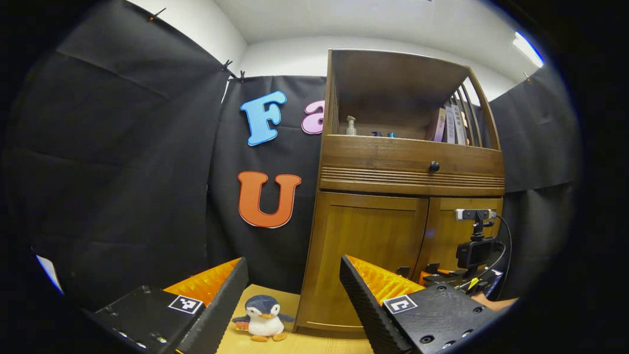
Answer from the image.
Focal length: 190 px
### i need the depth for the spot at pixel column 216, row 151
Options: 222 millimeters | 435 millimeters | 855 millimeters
855 millimeters

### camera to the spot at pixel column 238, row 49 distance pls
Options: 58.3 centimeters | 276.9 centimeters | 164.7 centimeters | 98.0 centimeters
164.7 centimeters

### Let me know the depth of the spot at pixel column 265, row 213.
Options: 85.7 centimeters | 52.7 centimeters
85.7 centimeters

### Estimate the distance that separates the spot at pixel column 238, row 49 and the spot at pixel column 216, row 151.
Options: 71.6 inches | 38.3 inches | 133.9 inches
71.6 inches

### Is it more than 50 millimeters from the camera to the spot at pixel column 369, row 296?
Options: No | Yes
Yes

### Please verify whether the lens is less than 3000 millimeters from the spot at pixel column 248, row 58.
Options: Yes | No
Yes

